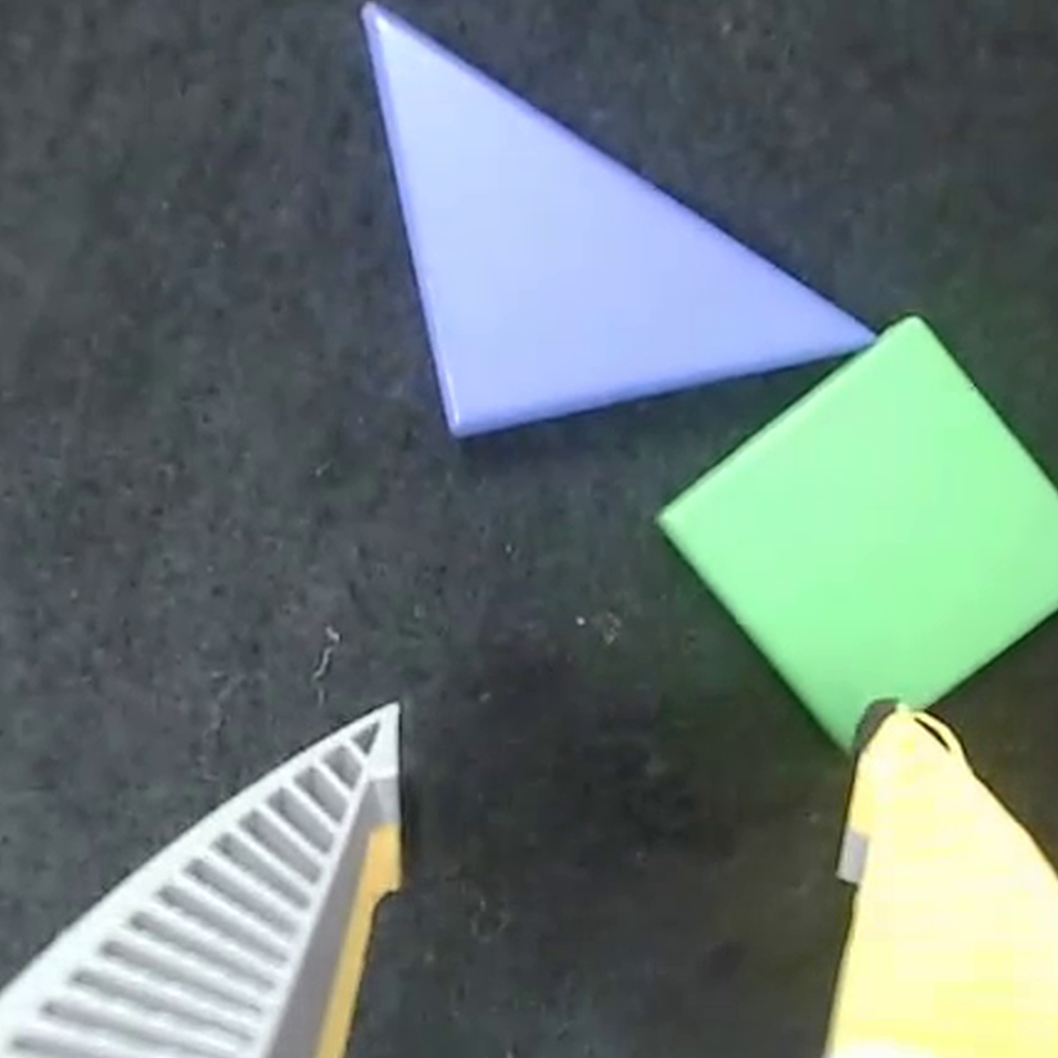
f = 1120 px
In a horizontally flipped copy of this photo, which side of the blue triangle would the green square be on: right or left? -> Left
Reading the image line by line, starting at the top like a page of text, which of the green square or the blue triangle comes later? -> The green square
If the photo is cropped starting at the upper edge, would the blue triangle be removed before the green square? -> Yes
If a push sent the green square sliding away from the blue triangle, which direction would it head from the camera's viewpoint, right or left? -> Right
